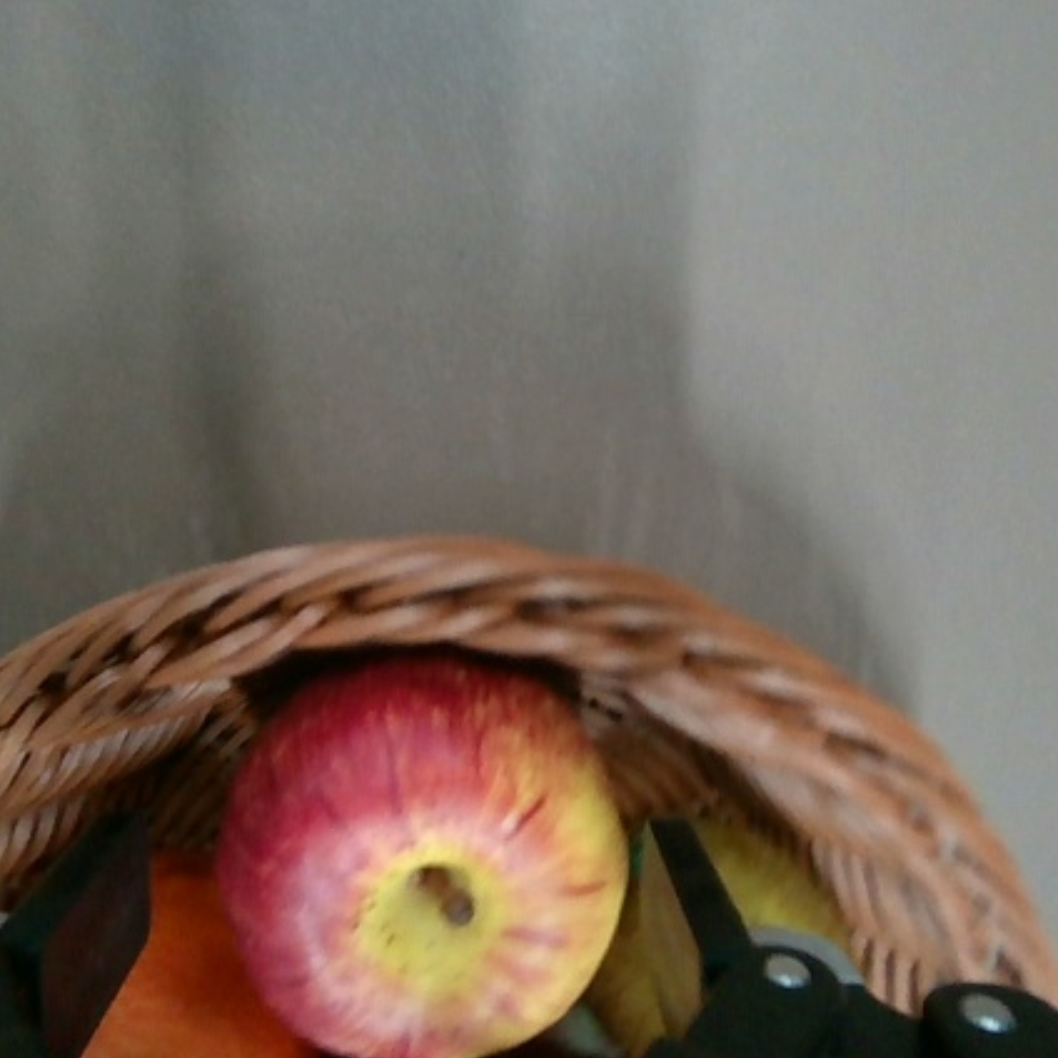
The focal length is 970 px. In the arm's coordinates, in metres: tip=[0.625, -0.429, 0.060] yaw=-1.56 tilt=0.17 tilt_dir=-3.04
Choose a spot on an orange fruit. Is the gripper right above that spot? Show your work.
Orange fruit: pixel (163, 1036)
Going straight down, the gripper lands at: (396, 885)
Offset right in the picture: about -0.040 m
Offset up in the picture: about -0.025 m
Picture right, in the arm's axes = (cos(yaw), sin(yaw)) = (cos(-1.56), sin(-1.56)) = (0.011, -1.000)
Picture up, in the arm's axes = (-sin(yaw), cos(yaw)) = (1.000, 0.011)
Move = offset right * picture right + offset up * picture up = -0.040 * (0.011, -1.000) + (-0.025) * (1.000, 0.011) = (-0.025, 0.040) m
Goal = tip + move = (0.625, -0.429) + (-0.025, 0.040) = (0.600, -0.389) m
Length of the move = sqrt((-0.025)^2 + 0.040^2) = 0.047 m
Lined up (within 0.02 m)? 0.047 >= 0.02, so no
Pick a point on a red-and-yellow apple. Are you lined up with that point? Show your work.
Red-and-yellow apple: pixel (420, 854)
Going straight down, the gripper lands at: (396, 885)
Offset right in the picture: about 0.004 m
Offset up in the picture: about 0.012 m
Picture right, in the arm's axes = (cos(yaw), sin(yaw)) = (cos(-1.56), sin(-1.56)) = (0.011, -1.000)
Picture up, in the arm's axes = (-sin(yaw), cos(yaw)) = (1.000, 0.011)
Move = offset right * picture right + offset up * picture up = 0.004 * (0.011, -1.000) + 0.012 * (1.000, 0.011) = (0.012, -0.004) m
Goal = tip + move = (0.625, -0.429) + (0.012, -0.004) = (0.637, -0.433) m
Length of the move = sqrt(0.012^2 + (-0.004)^2) = 0.013 m
Lined up (within 0.02 m)? 0.013 < 0.02, so yes
